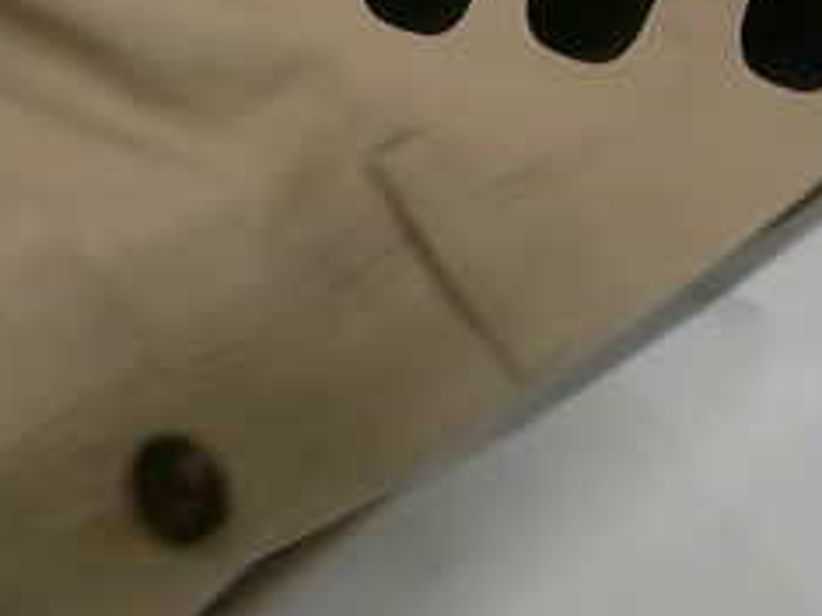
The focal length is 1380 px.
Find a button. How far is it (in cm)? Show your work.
Position in the image: (180, 484)
Endpoints: (131, 491), (229, 491)
Size in pixels = 229 - 131 = 98 px
Real size ≈ 1.8 cm
Distance from the camera = focal length * real size / size in pixels = 1380 * 1.8 / 98 = 25.3 cm
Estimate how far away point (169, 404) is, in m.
0.262
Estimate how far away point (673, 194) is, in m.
0.331
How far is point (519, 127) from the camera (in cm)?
32.7
